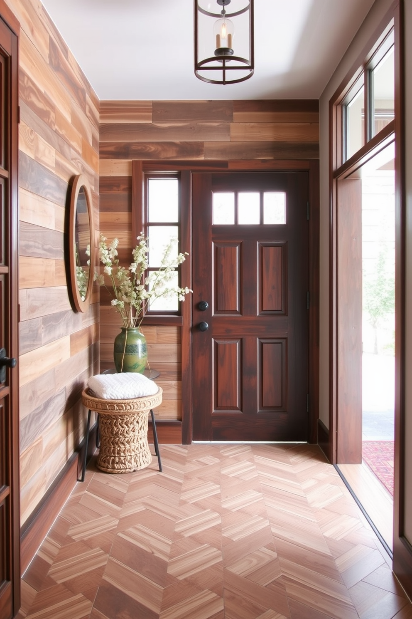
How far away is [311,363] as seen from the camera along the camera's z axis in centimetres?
349

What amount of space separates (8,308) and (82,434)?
1.59 metres

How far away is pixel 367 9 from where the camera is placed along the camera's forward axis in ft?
7.60

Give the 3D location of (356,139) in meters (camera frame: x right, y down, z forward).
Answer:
(0.90, -1.01, 2.74)

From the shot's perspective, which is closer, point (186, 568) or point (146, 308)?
point (186, 568)

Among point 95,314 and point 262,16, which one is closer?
point 262,16

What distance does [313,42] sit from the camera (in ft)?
8.66

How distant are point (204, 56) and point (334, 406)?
7.30ft

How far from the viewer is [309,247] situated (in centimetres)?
348

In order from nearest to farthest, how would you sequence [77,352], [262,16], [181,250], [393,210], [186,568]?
1. [186,568]
2. [262,16]
3. [77,352]
4. [181,250]
5. [393,210]

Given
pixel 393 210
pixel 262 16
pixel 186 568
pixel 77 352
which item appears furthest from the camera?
pixel 393 210

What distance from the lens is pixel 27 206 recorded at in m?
2.03

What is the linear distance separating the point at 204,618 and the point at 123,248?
2531mm

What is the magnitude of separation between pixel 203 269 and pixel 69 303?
1.13 m

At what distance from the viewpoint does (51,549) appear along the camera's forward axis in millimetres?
2098

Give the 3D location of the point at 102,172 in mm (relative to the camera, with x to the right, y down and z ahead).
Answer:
(-791, -1044, 3514)

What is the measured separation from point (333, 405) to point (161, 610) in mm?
1770

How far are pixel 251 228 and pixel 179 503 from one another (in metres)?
1.98

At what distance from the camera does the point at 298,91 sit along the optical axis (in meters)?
3.32

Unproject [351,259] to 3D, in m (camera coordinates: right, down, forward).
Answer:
(0.97, -0.33, 3.06)

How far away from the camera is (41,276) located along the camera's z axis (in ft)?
7.27

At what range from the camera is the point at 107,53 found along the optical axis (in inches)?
109

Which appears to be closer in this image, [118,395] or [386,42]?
[386,42]
